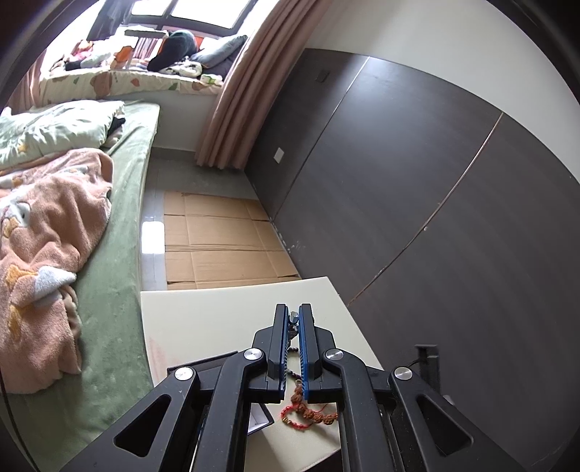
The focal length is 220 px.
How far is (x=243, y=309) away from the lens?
15.99 inches

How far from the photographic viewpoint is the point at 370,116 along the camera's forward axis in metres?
0.829

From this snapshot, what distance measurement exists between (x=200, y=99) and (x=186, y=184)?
638 mm

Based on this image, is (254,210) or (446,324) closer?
(446,324)

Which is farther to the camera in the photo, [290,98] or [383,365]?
[290,98]

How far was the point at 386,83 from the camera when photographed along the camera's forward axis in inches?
28.87

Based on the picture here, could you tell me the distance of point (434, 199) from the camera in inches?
25.52

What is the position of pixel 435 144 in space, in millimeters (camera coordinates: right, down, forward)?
(517, -390, 616)

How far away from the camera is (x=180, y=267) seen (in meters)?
0.906

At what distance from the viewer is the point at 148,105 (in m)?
0.944

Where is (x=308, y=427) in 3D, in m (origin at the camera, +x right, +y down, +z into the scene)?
(0.027, 0.286, 0.284)

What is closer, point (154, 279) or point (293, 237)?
point (154, 279)

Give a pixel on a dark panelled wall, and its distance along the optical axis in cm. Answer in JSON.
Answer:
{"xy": [417, 189], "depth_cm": 69.7}

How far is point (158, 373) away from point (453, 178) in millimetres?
915

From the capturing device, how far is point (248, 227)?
1.328 metres

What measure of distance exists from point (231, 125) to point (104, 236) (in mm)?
1330

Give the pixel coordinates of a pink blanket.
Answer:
(47,232)

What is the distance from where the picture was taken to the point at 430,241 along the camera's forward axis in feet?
2.180

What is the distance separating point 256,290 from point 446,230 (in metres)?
0.628

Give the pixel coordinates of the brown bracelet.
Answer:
(312, 412)
